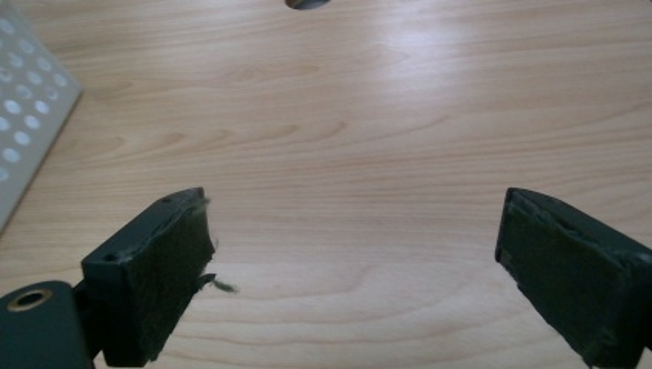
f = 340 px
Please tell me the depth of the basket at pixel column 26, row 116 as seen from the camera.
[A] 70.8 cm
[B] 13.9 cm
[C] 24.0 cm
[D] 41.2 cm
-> C
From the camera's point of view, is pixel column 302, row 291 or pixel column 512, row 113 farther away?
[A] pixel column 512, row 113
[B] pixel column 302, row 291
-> A
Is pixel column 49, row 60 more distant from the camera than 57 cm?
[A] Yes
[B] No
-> B
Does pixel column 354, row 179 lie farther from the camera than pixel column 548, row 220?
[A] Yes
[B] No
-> A
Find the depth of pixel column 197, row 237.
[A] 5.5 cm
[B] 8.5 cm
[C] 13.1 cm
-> B
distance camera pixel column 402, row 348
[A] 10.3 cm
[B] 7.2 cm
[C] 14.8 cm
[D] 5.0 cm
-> C
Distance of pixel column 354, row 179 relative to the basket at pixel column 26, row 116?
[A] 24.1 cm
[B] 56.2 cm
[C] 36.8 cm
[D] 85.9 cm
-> A
